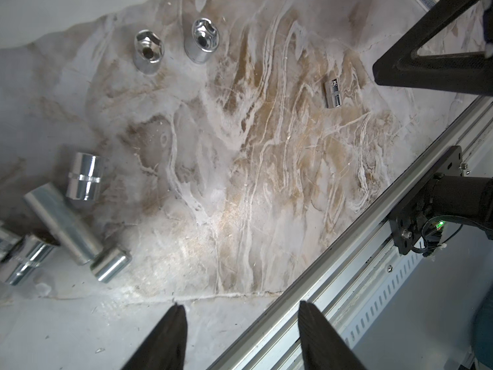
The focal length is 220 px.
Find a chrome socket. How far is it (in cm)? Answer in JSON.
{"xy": [202, 39], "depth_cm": 15.2}
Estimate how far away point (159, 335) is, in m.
0.074
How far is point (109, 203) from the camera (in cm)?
14.7
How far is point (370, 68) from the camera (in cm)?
25.4
